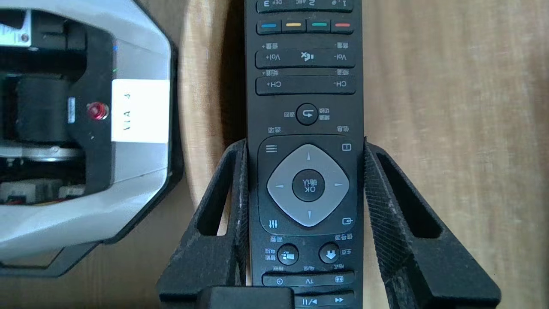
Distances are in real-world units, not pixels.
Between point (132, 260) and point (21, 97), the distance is 44.5 cm.
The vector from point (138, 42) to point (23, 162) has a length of 40.6 cm.
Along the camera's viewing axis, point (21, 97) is 49.6 cm out.
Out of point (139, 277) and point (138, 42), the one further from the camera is point (139, 277).
